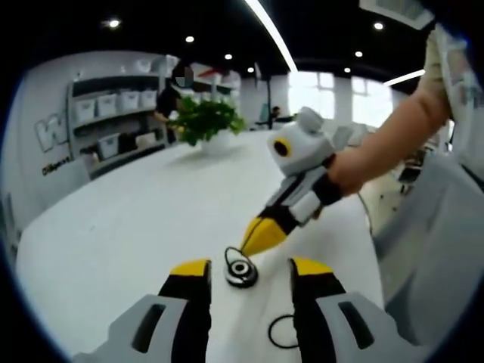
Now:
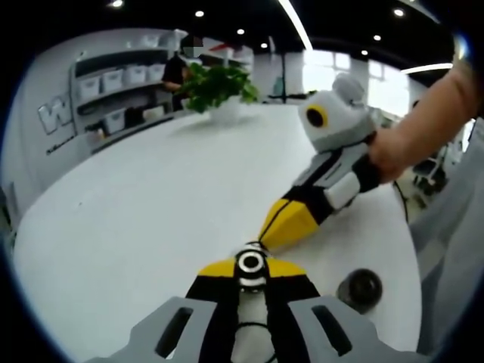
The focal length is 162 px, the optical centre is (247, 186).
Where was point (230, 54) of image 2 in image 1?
[218, 79]
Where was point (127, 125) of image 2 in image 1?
[120, 150]
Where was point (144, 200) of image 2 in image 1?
[155, 228]
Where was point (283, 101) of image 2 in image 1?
[269, 127]
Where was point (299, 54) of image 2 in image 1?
[285, 76]
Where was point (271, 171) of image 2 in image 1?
[255, 202]
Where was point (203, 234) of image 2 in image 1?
[206, 251]
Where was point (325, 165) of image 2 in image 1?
moved
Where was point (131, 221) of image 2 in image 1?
[146, 244]
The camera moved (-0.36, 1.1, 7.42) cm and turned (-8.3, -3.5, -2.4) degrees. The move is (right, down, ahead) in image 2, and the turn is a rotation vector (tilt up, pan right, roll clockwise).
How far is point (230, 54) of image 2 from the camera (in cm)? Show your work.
In image 1: (218, 79)
Lens distortion: too large to triangulate
Depth by eye ≈ 252.0 cm
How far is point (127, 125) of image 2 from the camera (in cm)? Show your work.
In image 1: (120, 150)
Lens distortion: too large to triangulate
Depth by eye ≈ 153.8 cm
